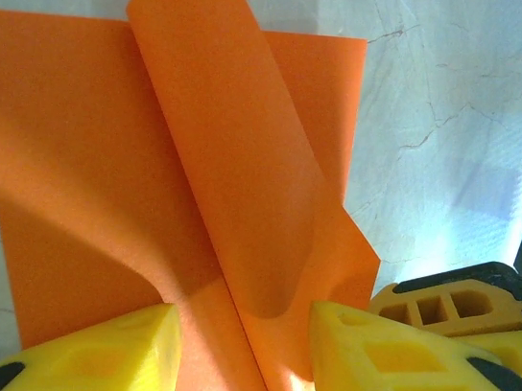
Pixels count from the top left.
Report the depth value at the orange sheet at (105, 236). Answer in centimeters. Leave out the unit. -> 7.6
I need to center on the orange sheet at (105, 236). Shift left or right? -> left
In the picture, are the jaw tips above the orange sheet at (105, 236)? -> no
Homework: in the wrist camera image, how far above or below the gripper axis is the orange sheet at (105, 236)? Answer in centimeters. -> up: 2.9
